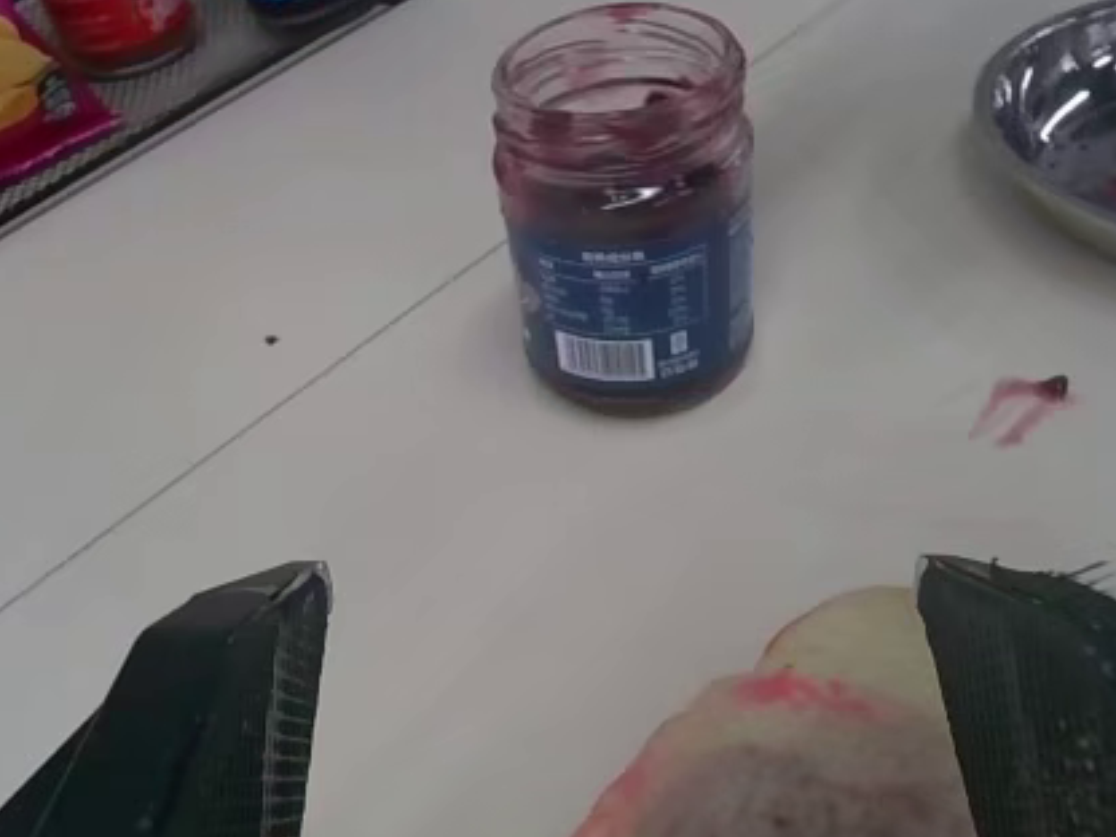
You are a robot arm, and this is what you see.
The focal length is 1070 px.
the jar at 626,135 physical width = 0.054 m
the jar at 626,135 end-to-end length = 0.091 m
